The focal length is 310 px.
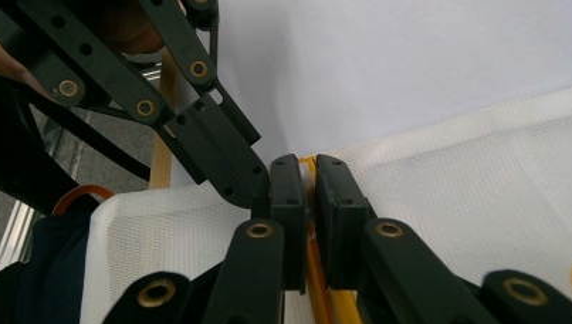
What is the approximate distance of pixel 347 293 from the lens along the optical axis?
0.08m

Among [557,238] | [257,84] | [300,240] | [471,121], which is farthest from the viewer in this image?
[257,84]

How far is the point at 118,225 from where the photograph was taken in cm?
12.4

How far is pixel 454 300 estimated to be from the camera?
0.161ft

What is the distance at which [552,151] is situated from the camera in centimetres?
10.8

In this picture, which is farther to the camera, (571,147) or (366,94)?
(366,94)

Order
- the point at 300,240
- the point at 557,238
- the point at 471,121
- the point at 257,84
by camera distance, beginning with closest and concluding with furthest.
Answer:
the point at 300,240 → the point at 557,238 → the point at 471,121 → the point at 257,84

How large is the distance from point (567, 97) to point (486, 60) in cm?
3.3

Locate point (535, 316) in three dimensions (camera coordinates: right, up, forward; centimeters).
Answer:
(3.8, -2.3, 4.7)

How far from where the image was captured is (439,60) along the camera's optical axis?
0.14m

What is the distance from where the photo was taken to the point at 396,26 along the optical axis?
157mm

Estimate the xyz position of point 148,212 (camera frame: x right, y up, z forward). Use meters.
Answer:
(-0.057, -0.021, 0.126)

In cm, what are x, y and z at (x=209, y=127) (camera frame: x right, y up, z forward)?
(-2.4, 1.1, 9.8)

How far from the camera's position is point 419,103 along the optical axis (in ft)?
0.44

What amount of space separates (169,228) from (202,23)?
0.08m

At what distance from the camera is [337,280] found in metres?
0.08

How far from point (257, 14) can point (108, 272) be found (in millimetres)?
151

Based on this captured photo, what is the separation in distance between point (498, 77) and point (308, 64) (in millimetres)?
84

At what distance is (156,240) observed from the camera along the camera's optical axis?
0.395 feet

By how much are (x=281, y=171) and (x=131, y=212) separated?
0.07m

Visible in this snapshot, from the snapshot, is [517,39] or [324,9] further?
[324,9]

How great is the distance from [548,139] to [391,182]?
5.7 cm
